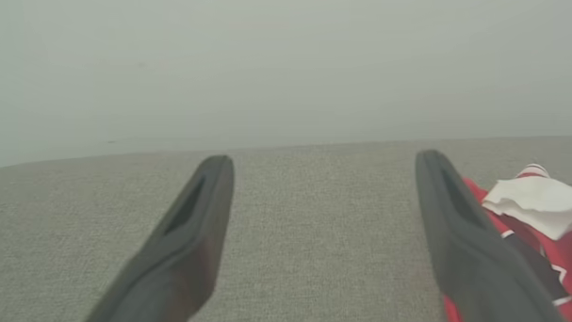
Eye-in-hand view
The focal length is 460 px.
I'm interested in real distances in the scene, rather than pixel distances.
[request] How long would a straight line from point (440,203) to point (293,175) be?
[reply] roughly 34.2 centimeters
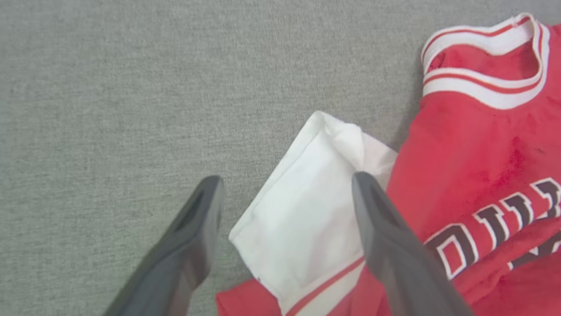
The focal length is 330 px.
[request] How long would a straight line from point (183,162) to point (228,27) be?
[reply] roughly 9.8 centimeters
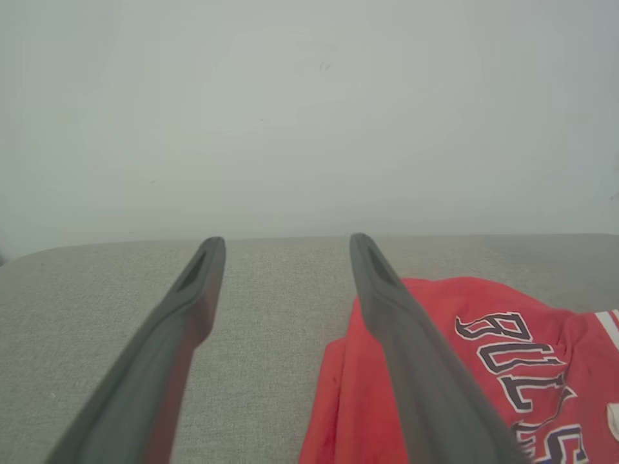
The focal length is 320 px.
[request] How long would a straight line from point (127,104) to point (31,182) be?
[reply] roughly 24.2 centimeters
